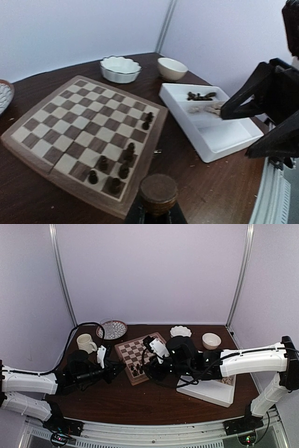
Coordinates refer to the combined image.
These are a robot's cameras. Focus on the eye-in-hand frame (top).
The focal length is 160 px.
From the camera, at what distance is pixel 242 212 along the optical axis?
0.839 ft

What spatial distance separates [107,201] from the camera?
0.202 meters

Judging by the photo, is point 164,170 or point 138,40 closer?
point 164,170

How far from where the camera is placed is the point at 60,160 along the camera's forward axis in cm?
22.2

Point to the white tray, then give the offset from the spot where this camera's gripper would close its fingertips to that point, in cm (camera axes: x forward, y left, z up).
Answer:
[224,140], offset (32.2, -20.0, -1.5)

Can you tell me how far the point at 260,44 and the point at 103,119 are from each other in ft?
2.265

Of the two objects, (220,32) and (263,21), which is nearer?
(263,21)

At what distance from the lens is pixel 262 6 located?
450mm

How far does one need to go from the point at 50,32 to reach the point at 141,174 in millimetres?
506

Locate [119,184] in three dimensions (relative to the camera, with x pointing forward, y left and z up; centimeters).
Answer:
(22.6, 5.3, -10.6)

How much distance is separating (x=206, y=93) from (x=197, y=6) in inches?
18.52

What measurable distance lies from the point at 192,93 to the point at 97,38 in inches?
16.91

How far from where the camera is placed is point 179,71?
0.533 meters

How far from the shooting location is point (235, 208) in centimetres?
26.3

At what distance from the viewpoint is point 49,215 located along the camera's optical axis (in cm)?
17.1

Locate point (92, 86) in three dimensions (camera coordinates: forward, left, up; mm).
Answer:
(398, 165, 81)

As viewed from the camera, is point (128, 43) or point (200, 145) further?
point (128, 43)

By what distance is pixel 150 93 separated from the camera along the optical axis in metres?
0.493
